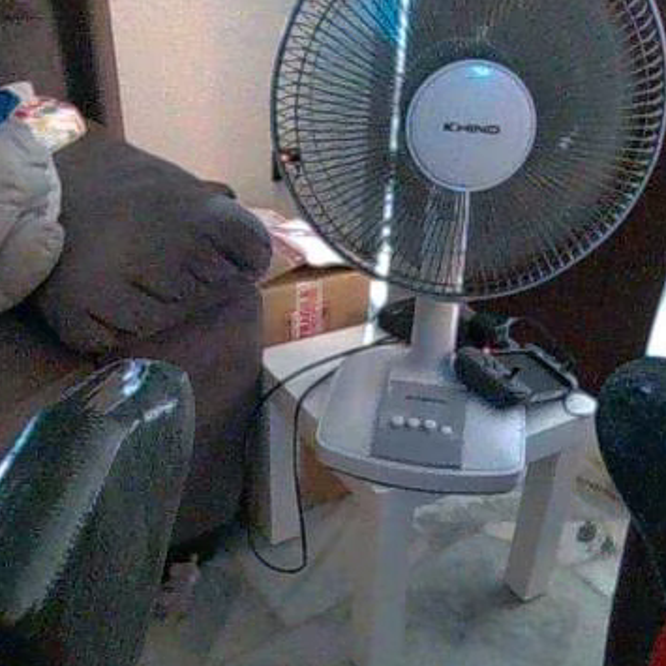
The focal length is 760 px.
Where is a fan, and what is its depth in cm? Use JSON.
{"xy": [471, 92], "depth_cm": 59.3}
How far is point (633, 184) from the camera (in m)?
0.682
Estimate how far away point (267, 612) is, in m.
1.074
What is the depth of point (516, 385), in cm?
87.5
